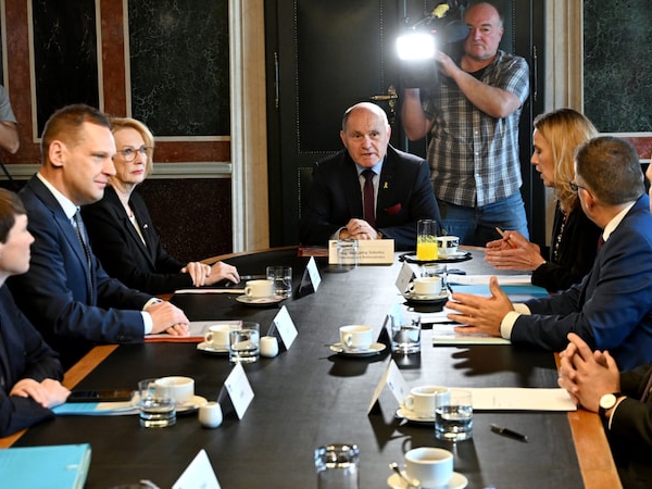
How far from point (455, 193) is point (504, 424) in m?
4.06

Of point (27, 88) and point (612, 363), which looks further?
point (27, 88)

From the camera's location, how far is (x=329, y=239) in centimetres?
498

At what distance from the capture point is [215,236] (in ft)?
23.4

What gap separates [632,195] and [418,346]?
2.59ft

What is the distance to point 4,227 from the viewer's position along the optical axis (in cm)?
244

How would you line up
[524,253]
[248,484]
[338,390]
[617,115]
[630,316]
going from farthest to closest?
[617,115], [524,253], [630,316], [338,390], [248,484]

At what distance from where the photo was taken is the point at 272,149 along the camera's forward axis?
6995 millimetres

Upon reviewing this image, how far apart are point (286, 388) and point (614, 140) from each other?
1241 millimetres

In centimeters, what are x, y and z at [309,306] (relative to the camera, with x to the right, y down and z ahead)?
(-5, 20, 342)

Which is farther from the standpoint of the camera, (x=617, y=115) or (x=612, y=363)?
(x=617, y=115)

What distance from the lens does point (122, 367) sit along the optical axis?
2616mm

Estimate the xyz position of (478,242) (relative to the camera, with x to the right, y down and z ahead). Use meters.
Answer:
(0.85, -0.01, 6.00)

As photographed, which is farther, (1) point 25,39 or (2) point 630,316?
(1) point 25,39

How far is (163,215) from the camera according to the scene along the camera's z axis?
7.14 meters

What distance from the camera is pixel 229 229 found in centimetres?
712

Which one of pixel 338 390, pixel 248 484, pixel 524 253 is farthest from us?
pixel 524 253

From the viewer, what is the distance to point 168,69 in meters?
6.98

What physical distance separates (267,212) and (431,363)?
4531mm

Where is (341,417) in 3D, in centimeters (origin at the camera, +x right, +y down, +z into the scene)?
(3, 34, 215)

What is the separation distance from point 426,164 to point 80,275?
2.34m

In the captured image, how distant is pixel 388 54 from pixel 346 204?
1.89 meters

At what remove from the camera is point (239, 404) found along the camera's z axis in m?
2.16
